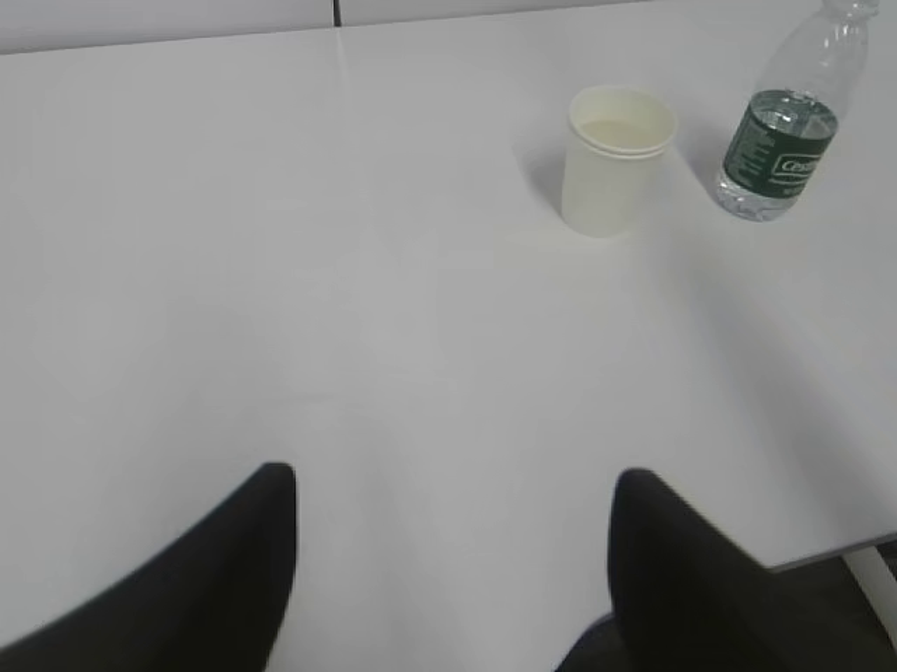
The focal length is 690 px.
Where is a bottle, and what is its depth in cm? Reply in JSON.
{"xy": [799, 104], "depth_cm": 45.0}
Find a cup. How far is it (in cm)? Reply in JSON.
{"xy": [621, 126], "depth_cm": 47.4}
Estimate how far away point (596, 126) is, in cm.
47.1
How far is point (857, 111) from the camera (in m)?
0.61
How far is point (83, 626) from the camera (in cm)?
7.0
